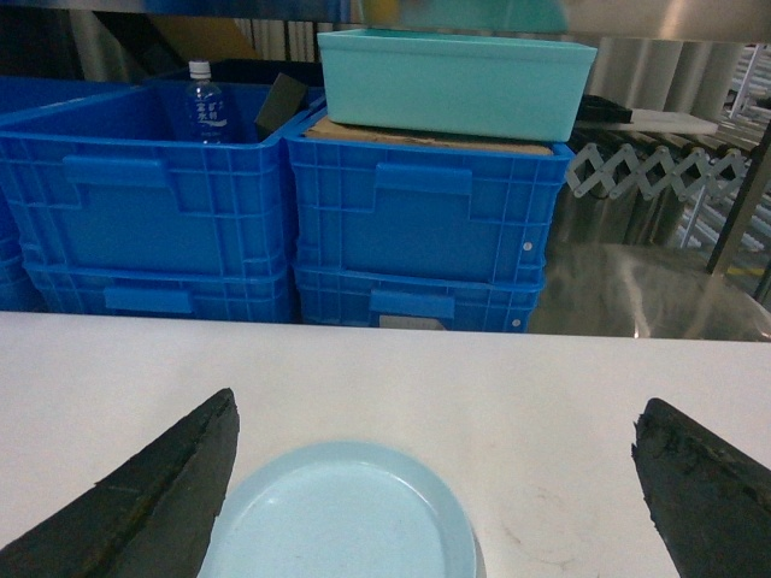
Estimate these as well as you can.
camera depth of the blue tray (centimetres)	35.6
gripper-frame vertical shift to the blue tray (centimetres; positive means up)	-25.1
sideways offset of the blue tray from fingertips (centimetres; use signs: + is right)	-4.9
